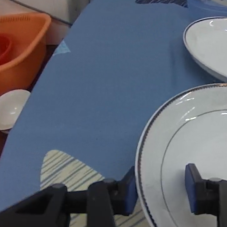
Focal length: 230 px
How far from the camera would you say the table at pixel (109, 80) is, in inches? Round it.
11 in

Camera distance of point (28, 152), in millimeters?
215 mm

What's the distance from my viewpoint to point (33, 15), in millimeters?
612 mm

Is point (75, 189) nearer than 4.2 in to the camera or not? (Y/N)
N

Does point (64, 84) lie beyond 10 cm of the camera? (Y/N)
Y

